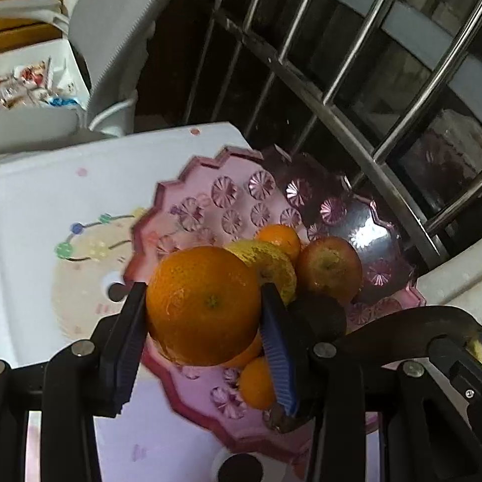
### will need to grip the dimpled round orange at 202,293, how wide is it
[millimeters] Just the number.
40

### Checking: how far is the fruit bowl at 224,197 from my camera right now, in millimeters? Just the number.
283

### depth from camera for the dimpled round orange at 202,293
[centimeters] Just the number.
9.7

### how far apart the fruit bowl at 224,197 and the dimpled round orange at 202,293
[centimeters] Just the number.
19.2

